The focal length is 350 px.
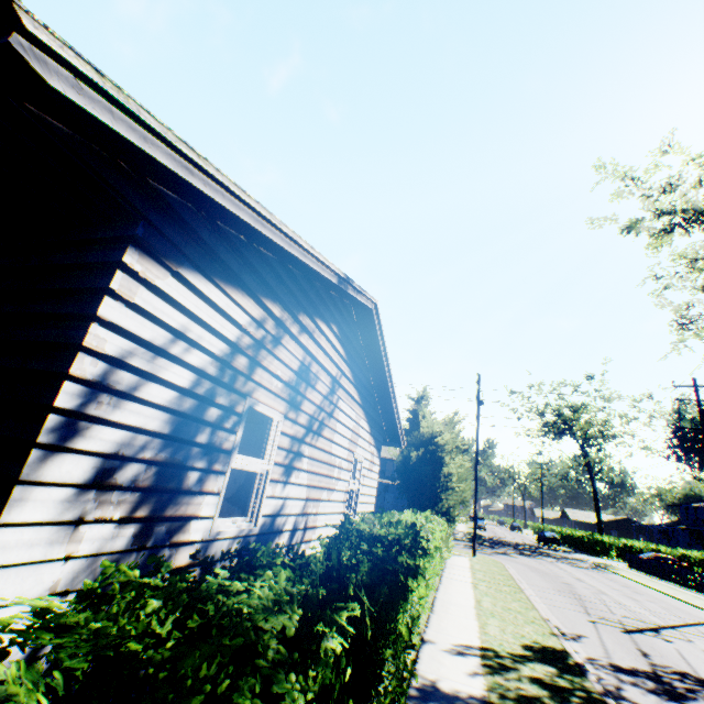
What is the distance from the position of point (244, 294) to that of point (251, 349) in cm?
69

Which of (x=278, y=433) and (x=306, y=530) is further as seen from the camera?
(x=306, y=530)

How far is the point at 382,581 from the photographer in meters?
3.54

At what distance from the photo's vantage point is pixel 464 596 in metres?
11.4

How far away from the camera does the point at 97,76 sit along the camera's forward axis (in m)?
1.95

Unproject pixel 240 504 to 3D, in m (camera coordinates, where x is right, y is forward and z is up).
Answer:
(-3.85, 12.13, -5.25)

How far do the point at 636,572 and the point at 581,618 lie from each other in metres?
25.8

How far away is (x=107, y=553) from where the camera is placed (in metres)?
2.75

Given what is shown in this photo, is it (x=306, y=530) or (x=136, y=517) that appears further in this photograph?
(x=306, y=530)

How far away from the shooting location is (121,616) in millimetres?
1634

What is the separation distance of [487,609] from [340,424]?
25.4 feet

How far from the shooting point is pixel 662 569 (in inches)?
1072

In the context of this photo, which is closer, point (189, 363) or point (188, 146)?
point (188, 146)

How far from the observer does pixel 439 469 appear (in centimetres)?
1483

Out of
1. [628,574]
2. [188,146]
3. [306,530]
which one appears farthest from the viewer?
[628,574]

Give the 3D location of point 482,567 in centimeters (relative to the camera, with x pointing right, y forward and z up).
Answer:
(674, 1819, -1111)

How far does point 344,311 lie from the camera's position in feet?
25.5

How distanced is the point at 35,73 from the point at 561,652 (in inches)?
469

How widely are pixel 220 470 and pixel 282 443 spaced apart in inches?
55.1

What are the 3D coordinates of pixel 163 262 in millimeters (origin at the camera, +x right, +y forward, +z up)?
(-1685, 3145, 801)

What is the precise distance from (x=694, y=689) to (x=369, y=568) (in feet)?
30.2

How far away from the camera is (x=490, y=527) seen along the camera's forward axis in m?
74.1

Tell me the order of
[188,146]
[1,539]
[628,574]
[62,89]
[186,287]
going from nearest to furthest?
1. [62,89]
2. [1,539]
3. [188,146]
4. [186,287]
5. [628,574]
